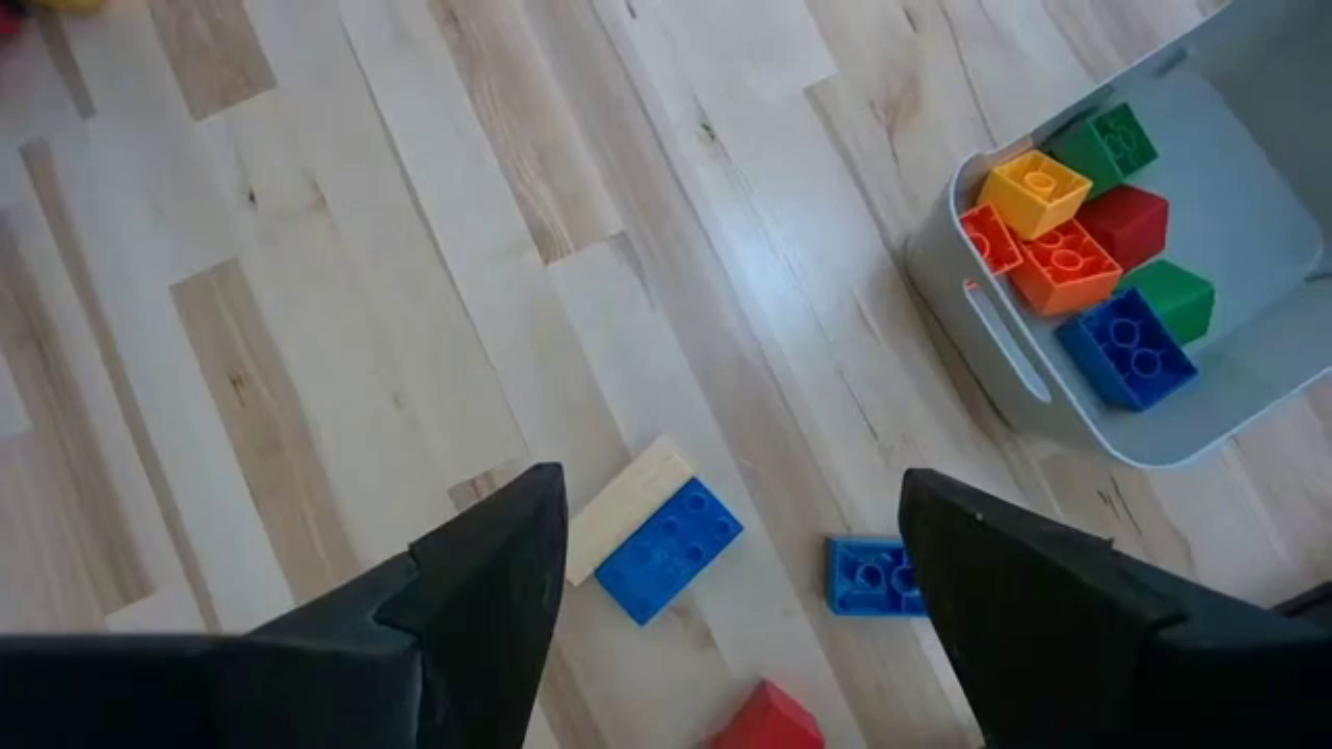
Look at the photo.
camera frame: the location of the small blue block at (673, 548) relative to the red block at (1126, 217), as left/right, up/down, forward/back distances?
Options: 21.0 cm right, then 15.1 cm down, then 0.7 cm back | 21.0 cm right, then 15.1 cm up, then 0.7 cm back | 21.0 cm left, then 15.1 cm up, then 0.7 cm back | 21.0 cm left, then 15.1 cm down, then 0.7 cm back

21.0 cm left, then 15.1 cm down, then 0.7 cm back

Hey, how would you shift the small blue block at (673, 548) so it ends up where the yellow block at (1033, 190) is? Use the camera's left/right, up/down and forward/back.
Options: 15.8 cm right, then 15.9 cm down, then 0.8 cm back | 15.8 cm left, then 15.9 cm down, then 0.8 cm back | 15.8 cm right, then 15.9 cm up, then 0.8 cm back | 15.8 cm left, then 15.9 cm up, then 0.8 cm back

15.8 cm right, then 15.9 cm up, then 0.8 cm back

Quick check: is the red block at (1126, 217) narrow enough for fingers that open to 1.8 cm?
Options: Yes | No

No

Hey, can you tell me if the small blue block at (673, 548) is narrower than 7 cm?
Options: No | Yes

Yes

